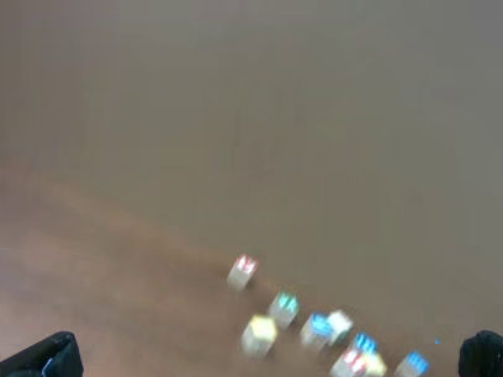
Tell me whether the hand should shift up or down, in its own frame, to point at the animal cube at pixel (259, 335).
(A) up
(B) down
(B)
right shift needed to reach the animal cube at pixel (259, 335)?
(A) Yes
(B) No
(B)
